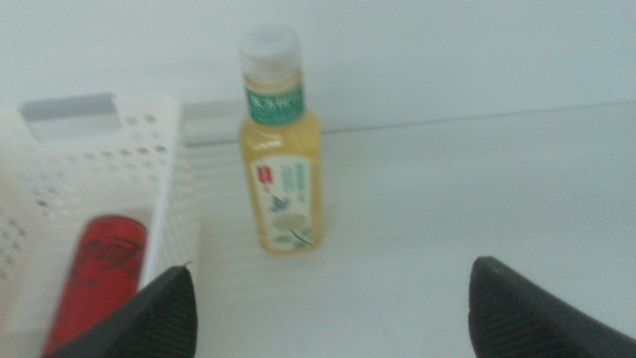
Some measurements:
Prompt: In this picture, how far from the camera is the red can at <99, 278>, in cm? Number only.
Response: 33.3

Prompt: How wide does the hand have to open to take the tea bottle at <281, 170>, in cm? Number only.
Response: 5.7

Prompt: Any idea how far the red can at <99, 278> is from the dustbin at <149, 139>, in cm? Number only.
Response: 11.6

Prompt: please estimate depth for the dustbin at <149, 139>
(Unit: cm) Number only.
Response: 37.3

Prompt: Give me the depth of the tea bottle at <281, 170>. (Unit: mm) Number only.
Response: 321

